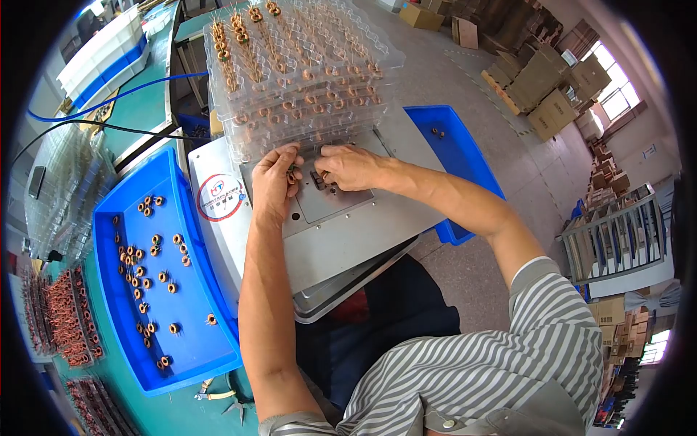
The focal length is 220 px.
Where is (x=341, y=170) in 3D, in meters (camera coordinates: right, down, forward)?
(-0.010, -0.093, 0.347)

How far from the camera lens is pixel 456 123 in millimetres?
632

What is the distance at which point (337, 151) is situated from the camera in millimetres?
350

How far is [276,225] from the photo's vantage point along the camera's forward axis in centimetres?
32.6

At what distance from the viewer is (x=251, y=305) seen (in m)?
0.269

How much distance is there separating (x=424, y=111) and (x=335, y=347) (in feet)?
2.432

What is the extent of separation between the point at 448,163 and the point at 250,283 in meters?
0.677

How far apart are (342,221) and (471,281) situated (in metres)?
1.152

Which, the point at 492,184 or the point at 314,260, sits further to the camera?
the point at 492,184

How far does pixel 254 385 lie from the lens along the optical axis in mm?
228

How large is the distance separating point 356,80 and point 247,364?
0.463m

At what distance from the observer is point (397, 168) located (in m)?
0.337

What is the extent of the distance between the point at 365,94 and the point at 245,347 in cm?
43.8

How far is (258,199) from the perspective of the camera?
0.314m

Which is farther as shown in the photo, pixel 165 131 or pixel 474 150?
pixel 474 150

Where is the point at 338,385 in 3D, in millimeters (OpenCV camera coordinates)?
(-20, 332, 389)

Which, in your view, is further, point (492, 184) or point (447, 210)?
point (492, 184)

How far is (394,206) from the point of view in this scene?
0.422m

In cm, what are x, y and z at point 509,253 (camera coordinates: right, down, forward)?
(23.1, 3.6, 25.6)

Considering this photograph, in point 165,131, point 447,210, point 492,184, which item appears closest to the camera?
point 447,210

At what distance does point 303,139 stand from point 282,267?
0.230 m

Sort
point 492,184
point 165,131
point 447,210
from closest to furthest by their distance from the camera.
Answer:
point 447,210
point 165,131
point 492,184

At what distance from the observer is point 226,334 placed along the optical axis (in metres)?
0.268
